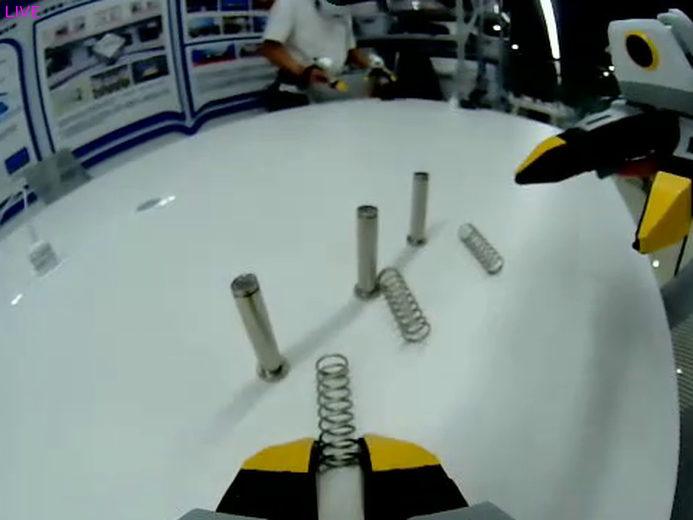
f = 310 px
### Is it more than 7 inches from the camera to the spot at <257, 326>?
No.

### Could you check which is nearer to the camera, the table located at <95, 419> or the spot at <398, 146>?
The table located at <95, 419>.

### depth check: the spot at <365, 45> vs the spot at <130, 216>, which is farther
The spot at <365, 45>.

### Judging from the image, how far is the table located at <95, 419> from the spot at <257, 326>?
Approximately 4.8 inches.

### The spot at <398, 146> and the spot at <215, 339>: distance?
Approximately 18.4 inches.

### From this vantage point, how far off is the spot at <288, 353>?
Approximately 6.2 inches.

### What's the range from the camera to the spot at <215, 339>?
Approximately 6.5 inches.

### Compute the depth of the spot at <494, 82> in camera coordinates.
Approximately 123.5 inches.

